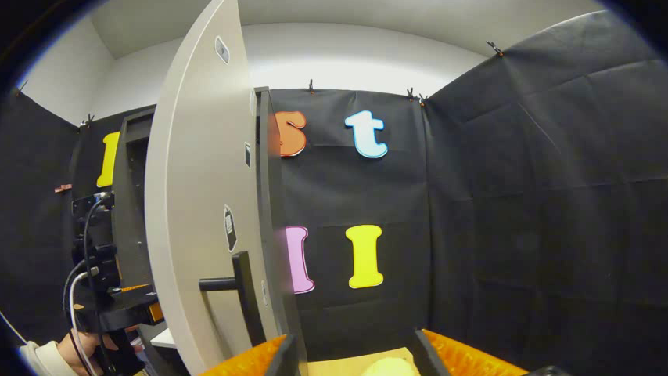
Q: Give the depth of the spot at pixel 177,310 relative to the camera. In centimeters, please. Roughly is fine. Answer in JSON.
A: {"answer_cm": 7}
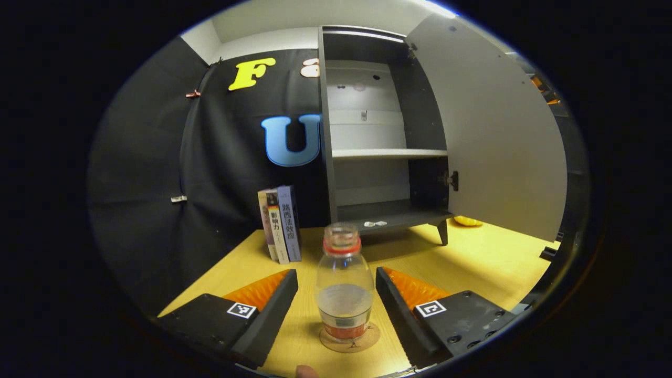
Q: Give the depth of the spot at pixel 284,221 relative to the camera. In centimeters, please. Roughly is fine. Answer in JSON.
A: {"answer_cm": 45}
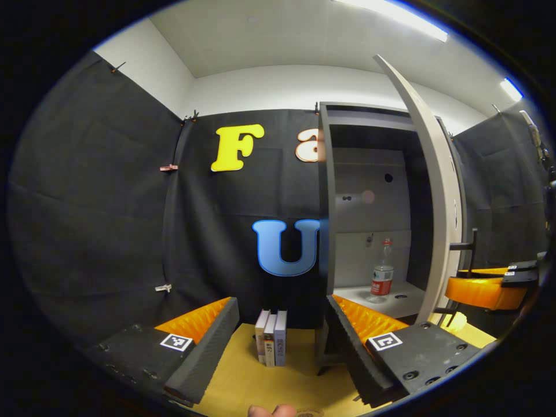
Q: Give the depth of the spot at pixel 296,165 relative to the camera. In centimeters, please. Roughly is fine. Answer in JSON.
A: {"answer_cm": 91}
